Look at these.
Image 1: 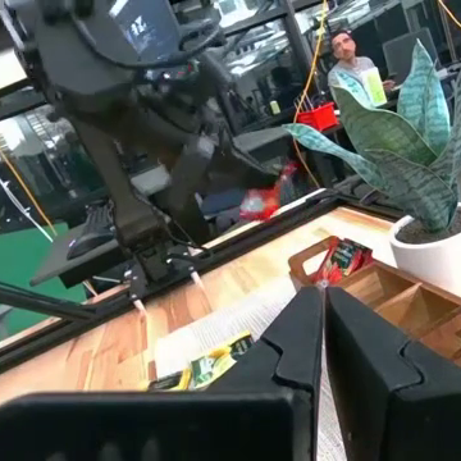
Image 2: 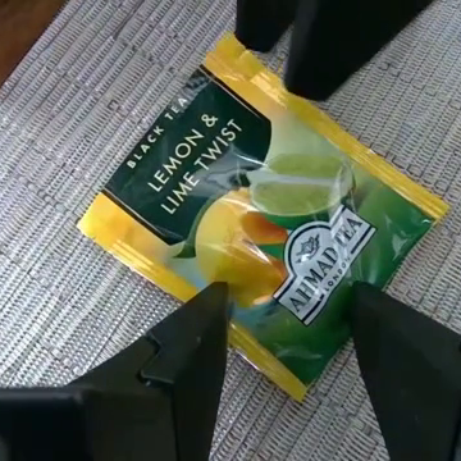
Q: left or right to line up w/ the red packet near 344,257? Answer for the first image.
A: right
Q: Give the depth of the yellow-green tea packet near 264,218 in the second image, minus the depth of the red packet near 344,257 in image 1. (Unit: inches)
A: -14.0 inches
